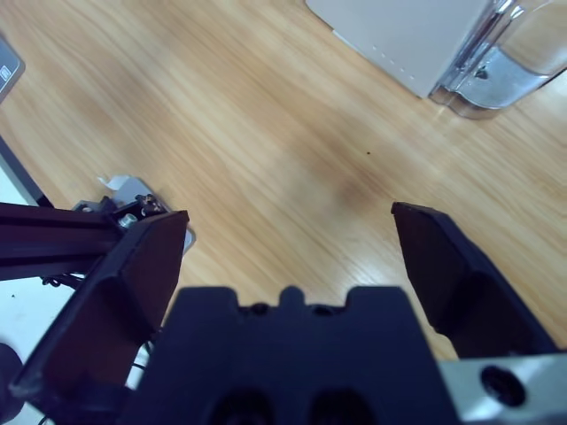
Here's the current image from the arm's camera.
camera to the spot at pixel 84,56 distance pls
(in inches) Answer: 13.3 in
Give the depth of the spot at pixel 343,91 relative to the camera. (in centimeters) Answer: 28.3 cm
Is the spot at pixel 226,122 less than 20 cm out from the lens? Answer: no
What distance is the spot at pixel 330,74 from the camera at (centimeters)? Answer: 28.6 cm
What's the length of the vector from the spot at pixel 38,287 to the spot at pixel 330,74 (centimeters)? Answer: 44.6 cm
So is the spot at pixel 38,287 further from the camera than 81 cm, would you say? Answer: no
